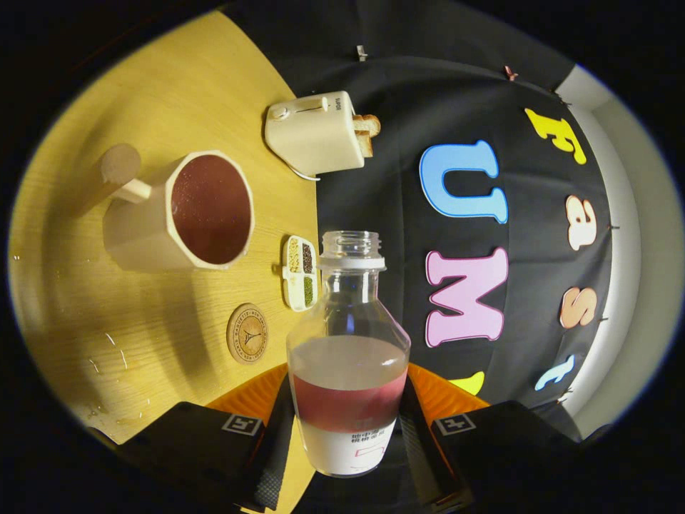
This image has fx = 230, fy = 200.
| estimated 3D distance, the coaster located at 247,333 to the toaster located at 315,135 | 37.0 centimetres. |
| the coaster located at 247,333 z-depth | 25.4 centimetres. |
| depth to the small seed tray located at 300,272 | 42.4 centimetres. |
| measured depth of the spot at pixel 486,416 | 5.7 centimetres. |
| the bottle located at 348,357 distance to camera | 9.2 centimetres. |
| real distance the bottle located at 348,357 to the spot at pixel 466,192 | 75.9 centimetres. |
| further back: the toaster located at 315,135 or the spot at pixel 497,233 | The spot at pixel 497,233. |
